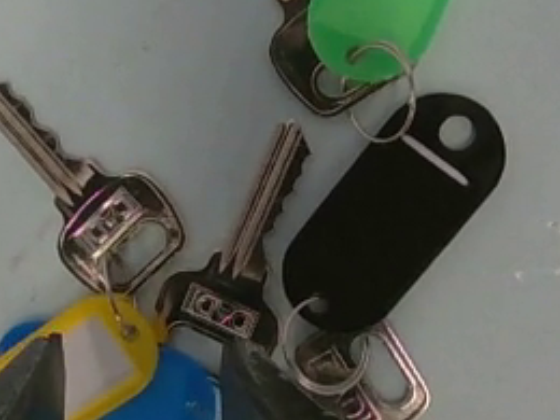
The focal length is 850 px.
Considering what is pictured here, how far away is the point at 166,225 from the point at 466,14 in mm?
68

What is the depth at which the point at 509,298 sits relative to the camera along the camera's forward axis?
16.2cm

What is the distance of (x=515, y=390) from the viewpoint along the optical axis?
6.40 inches

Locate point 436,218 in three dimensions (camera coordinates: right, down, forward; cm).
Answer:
(2.8, 0.2, 15.9)

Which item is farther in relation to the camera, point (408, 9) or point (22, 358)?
point (408, 9)

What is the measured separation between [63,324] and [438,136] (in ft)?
0.265

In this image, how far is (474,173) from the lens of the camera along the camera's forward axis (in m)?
0.159

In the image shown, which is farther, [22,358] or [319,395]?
[319,395]

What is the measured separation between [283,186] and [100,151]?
1.50 inches

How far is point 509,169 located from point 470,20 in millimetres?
28

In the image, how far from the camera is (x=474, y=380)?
163 millimetres

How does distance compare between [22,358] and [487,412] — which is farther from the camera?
[487,412]

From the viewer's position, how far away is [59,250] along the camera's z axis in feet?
0.561

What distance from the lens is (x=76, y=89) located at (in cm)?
17.0

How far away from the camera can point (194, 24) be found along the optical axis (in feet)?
0.544

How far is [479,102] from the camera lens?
0.159 m

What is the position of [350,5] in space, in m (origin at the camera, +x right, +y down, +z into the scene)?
(0.012, -0.037, 0.159)

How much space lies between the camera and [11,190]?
172 mm

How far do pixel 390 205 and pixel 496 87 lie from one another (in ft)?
0.091

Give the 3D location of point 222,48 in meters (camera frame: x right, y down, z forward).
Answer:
(-0.011, -0.031, 0.166)
